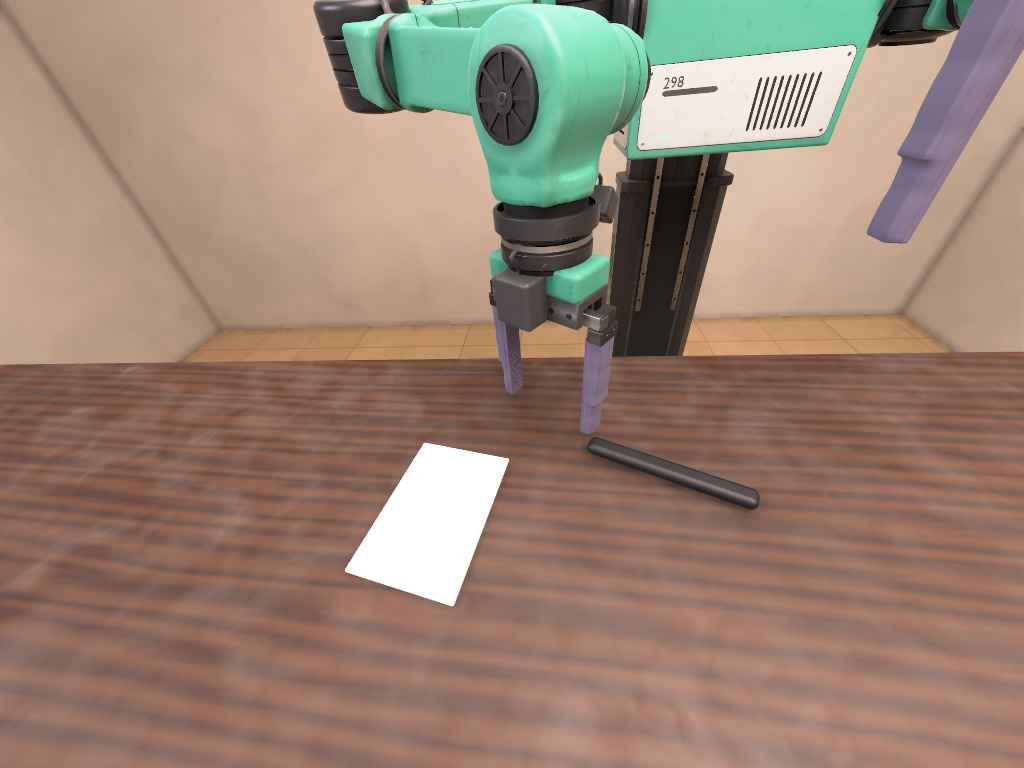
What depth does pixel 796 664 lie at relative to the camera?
0.213 meters

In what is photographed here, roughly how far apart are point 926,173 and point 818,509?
231 millimetres

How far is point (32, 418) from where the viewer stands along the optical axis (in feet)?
1.491

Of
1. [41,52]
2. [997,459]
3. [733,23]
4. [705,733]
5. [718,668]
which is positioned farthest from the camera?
[41,52]

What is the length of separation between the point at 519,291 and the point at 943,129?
204 mm

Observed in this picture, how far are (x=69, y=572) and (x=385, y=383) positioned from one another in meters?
0.296

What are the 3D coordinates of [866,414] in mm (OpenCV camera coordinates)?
(342, 29, 353)

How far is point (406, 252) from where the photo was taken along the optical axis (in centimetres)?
183.6

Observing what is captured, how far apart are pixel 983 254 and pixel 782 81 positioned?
1874mm

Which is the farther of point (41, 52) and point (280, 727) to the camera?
point (41, 52)

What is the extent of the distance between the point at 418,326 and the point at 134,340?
4.441 feet

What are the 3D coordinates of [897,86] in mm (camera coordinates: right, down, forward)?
(1361, -1050, 1291)

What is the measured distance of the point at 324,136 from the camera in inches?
60.81

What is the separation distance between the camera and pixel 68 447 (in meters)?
0.408

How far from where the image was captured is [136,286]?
1.801 metres

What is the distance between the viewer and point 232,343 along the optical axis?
2.117m

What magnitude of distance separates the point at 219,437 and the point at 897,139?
7.408 ft

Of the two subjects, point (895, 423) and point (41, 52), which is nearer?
point (895, 423)

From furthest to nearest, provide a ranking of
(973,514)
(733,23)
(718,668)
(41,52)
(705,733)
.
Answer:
(41,52)
(733,23)
(973,514)
(718,668)
(705,733)

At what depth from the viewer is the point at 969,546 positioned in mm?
255

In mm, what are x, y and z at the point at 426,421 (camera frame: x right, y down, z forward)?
(-92, 40, 394)

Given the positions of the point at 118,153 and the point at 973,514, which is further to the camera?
the point at 118,153

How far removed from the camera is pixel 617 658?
0.728ft
